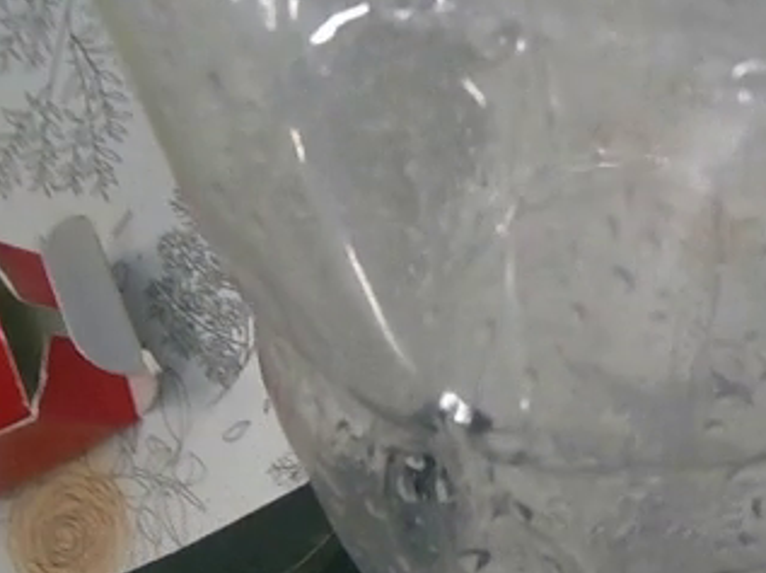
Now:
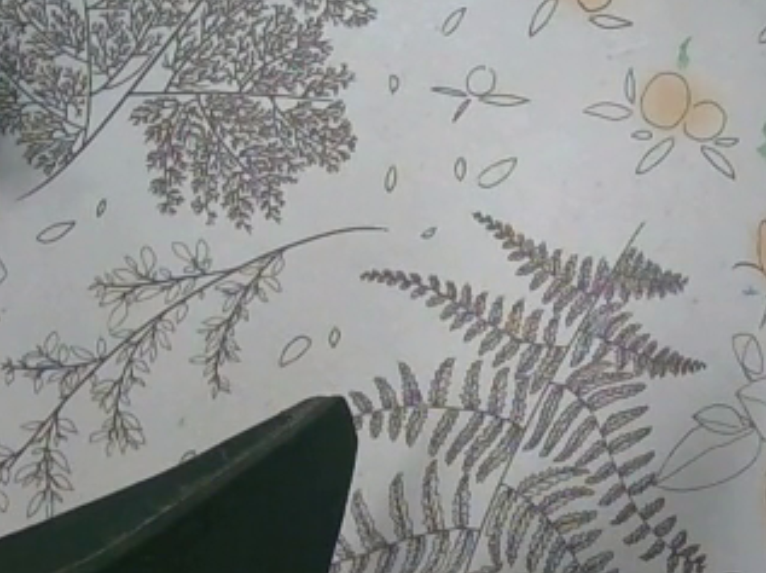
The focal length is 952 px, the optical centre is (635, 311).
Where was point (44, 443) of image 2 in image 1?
out of view
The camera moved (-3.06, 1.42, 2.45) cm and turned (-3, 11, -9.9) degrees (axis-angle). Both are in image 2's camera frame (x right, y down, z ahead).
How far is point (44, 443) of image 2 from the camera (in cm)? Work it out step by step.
Match in image 1: out of view, so can't triangulate
Depth by eye ≈ 20.7 cm
